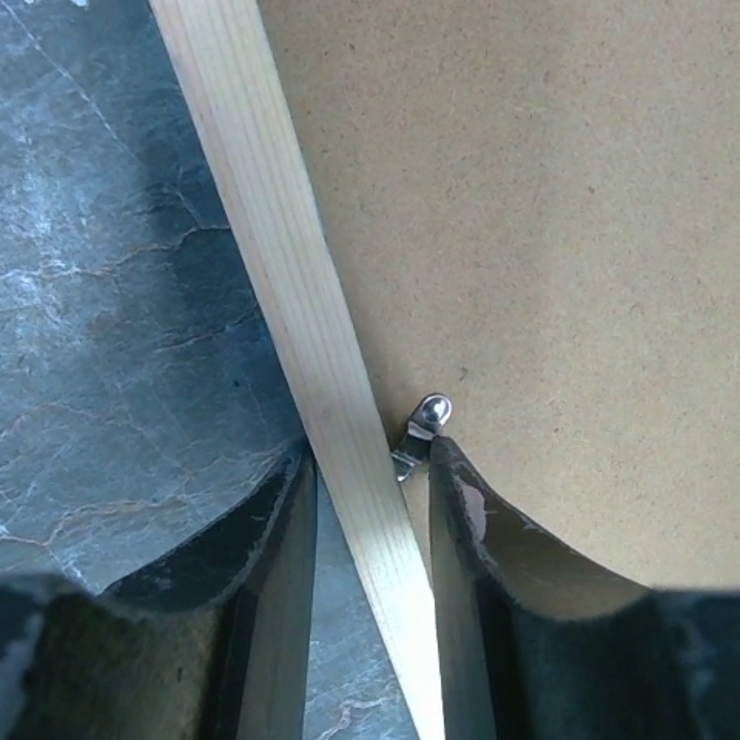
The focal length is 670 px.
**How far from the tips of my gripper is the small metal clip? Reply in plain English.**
Distance from the fingertips to the small metal clip: 1.7 centimeters.

